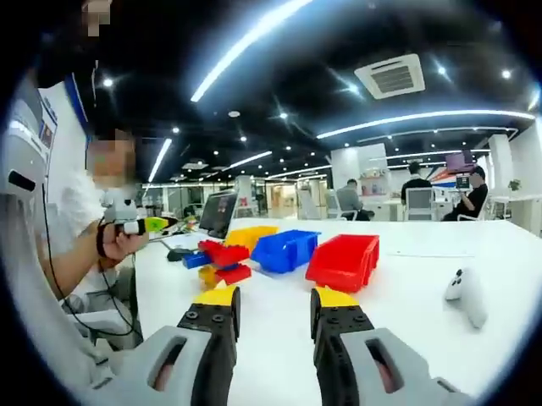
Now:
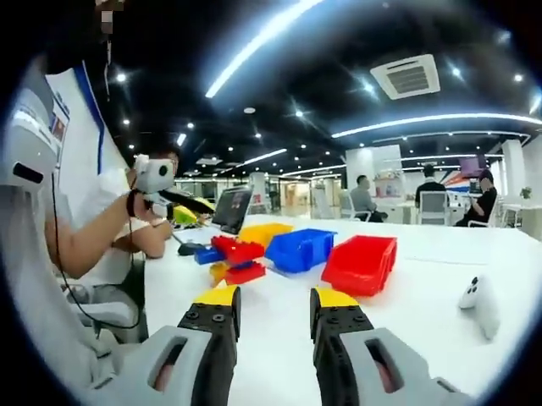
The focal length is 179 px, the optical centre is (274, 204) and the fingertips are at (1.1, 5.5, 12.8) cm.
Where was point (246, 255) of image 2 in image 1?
[232, 257]
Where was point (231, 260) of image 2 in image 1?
[218, 263]
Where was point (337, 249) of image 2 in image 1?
[320, 248]
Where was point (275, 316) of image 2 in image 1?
[263, 315]
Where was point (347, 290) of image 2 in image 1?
[337, 288]
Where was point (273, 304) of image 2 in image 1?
[262, 304]
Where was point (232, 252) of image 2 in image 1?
[218, 255]
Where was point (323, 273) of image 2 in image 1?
[306, 272]
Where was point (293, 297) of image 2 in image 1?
[281, 297]
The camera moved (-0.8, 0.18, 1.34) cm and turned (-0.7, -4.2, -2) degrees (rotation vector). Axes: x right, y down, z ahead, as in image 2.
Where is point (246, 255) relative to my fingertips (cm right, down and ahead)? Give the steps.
In image 1: (232, 257)
Lens distortion: small
Corrected for the turn = (232, 257) rotated by (0.7, 4.2, 2) degrees = (244, 253)
Shift in x = 244 - 246 = -2 px, too small to triangulate
Depth by eye: about 29.5 cm
Right of the camera: about -4.8 cm
Down from the camera: about 8.6 cm
Offset = (right, down, depth) - fingertips = (-4.8, 8.6, 29.5) - (1.1, 5.5, 12.8) = (-5.9, 3.1, 16.7) cm
Would closing now pinch that exact spot? no
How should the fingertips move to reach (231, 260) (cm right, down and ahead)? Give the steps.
In image 1: (218, 263)
Lens distortion: small
Corrected for the turn = (218, 263) rotated by (0.7, 4.2, 2) degrees = (230, 258)
Shift in y = 258 - 260 = -2 px, too small to triangulate
Depth by eye: about 29.2 cm
Right of the camera: about -7.5 cm
Down from the camera: about 9.7 cm
Offset = (right, down, depth) - fingertips = (-7.5, 9.7, 29.2) - (1.1, 5.5, 12.8) = (-8.6, 4.2, 16.4) cm
Would closing now pinch that exact spot? no
